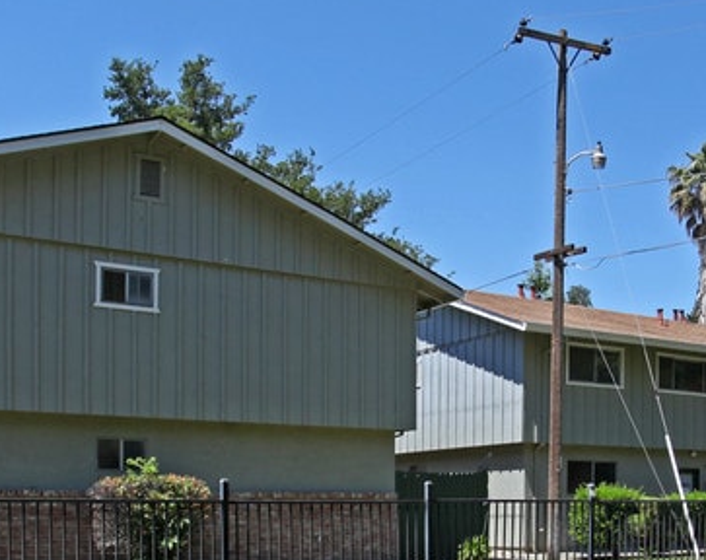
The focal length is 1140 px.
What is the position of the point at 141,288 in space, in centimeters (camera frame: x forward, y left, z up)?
(2062, 374, -17)

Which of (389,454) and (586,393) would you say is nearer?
(389,454)

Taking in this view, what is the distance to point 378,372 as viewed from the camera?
22.7 m

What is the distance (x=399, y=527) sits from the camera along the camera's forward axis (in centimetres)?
1181

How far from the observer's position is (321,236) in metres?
22.5

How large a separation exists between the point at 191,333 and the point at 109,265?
1.87 meters

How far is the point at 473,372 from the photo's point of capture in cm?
2893

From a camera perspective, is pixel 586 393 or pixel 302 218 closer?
pixel 302 218

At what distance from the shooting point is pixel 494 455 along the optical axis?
2852cm

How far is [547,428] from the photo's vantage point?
88.6ft

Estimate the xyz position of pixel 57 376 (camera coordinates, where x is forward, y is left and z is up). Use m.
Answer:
(19.55, 4.96, -1.64)

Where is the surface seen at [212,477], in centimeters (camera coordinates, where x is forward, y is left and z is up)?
(2115, 258, -366)

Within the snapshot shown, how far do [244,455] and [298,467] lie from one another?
3.87 ft

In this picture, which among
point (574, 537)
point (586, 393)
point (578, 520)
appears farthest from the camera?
point (586, 393)

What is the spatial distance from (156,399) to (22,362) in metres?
2.37

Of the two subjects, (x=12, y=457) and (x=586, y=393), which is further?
(x=586, y=393)

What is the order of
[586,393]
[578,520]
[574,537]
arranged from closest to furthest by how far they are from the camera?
[574,537] → [578,520] → [586,393]

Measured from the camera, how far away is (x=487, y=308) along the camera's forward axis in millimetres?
27939

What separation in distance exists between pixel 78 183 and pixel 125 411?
13.2 feet

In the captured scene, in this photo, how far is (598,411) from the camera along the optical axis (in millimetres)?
27745

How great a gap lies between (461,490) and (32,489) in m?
9.12

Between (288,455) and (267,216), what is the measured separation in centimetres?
460

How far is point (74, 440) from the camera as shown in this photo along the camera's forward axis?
20095 millimetres
